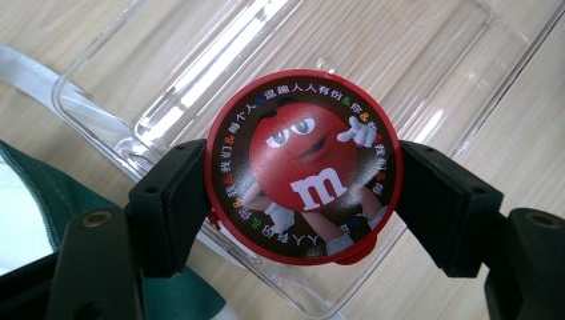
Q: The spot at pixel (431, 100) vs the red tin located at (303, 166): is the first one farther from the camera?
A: yes
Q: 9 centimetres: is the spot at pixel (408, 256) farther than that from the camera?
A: yes
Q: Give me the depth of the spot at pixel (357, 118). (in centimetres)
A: ~9.4 centimetres
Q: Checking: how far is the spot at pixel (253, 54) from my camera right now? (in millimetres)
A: ~212 millimetres
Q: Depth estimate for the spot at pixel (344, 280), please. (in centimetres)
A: ~20.5 centimetres
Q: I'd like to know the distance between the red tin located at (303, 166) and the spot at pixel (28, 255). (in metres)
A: ~0.194 metres
